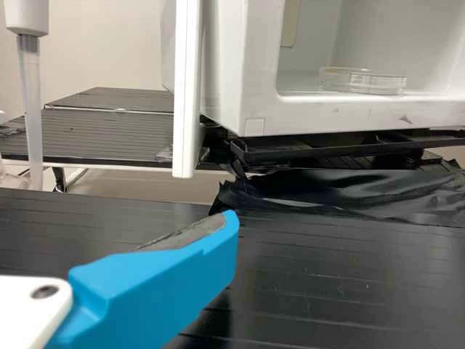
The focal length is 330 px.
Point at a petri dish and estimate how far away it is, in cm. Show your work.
Position in the image: (357, 80)
Edge pixels: (320, 77), (405, 84)
Size in the image = sqrt((405 - 320)^2 + (84 - 77)^2) = 85 px
Actual size ≈ 9.1 cm
Depth = focal length * actual size / size in the image = 330 * 9.1 / 85 = 35.3 cm
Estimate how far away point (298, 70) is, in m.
0.58
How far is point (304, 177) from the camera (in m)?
0.35
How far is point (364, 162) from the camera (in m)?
0.38
